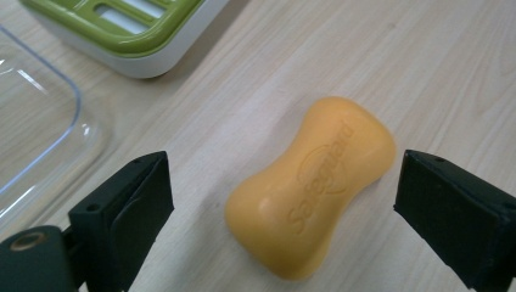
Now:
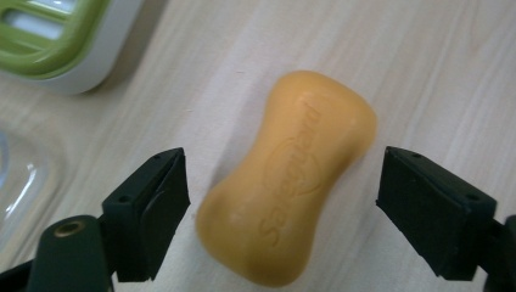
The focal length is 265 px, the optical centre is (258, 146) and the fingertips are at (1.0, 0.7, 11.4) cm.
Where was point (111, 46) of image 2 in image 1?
[181, 47]
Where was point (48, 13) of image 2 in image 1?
[136, 14]
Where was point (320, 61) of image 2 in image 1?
[350, 96]
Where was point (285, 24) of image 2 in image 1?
[325, 62]
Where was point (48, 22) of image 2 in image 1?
[133, 21]
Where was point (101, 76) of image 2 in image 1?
[166, 68]
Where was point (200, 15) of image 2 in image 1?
[255, 40]
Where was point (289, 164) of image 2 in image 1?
[322, 166]
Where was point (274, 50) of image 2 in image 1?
[313, 80]
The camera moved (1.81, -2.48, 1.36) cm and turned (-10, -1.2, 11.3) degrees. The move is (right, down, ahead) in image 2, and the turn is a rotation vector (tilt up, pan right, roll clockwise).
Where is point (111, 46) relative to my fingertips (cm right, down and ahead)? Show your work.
Same point in image 1: (181, 47)
Lens distortion: small
Corrected for the turn = (181, 47) rotated by (10, 1.2, -11.3) degrees = (157, 10)
Disparity in x = 157 - 111 = 46 px
Pixels from centre = 157 - 258 = -101 px
Depth = (focal length · move right - pixels from centre · move ahead) / disparity = (265 · 1.81 - (-101) · 1.36) / 46 = (479.65 - (-137.36)) / 46 = 617.01 / 46 = 13.4 cm
Right of the camera = (x - centre x) · depth / focal length = (111 - 258) · 13.4 / 265 = -7.4 cm
Down from the camera = (y - centre y) · depth / focal length = (46 - 146) · 13.4 / 265 = -5.1 cm
Offset = (right, down, depth) - fingertips = (-7.4, -5.1, 13.4) - (1.0, 0.7, 11.4) = (-8.4, -5.8, 2.0) cm
Would closing now pinch that exact spot? no
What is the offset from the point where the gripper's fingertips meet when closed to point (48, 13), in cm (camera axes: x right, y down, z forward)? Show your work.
Same point in image 1: (136, 14)
Lens distortion: small
Corrected for the turn = (136, 14) rotated by (10, 1.2, -11.3) degrees = (100, -18)
Disparity in x = 100 - 48 = 52 px
Pixels from centre = 100 - 258 = -158 px
Depth = (focal length · move right - pixels from centre · move ahead) / disparity = (265 · 1.81 - (-158) · 1.36) / 52 = (479.65 - (-214.88)) / 52 = 694.53 / 52 = 13.4 cm
Right of the camera = (x - centre x) · depth / focal length = (48 - 258) · 13.4 / 265 = -10.6 cm
Down from the camera = (y - centre y) · depth / focal length = (13 - 146) · 13.4 / 265 = -6.7 cm
Offset = (right, down, depth) - fingertips = (-10.6, -6.7, 13.4) - (1.0, 0.7, 11.4) = (-11.6, -7.4, 2.0) cm
Would closing now pinch that exact spot? no
